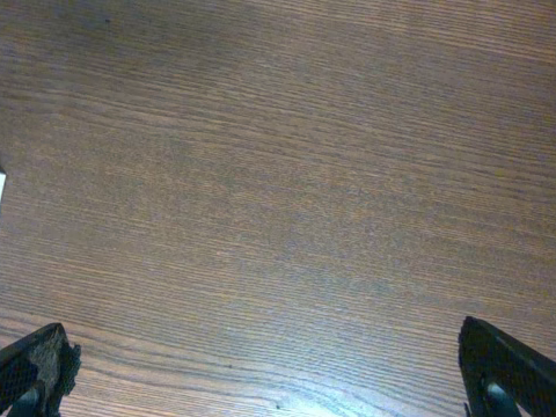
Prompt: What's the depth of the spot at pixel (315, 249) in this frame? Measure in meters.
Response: 0.266

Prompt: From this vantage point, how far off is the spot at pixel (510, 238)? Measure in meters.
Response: 0.282

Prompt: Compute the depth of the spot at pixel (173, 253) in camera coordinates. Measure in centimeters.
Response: 25.5

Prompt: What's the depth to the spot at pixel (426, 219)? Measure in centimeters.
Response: 27.6

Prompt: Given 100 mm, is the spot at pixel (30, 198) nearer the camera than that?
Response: No

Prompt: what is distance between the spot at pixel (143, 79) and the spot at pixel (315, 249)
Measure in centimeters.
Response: 17.1

